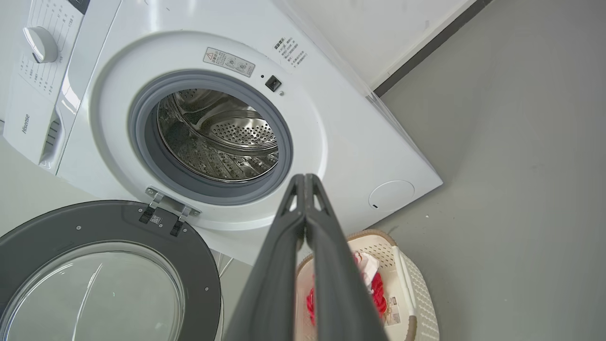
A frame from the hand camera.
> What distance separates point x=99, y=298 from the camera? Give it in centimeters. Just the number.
44.3
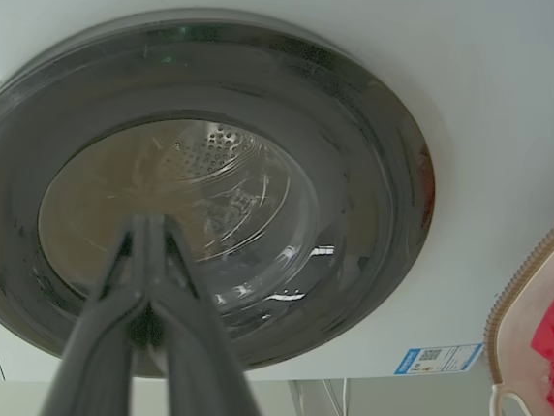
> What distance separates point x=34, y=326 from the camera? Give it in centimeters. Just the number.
52.1
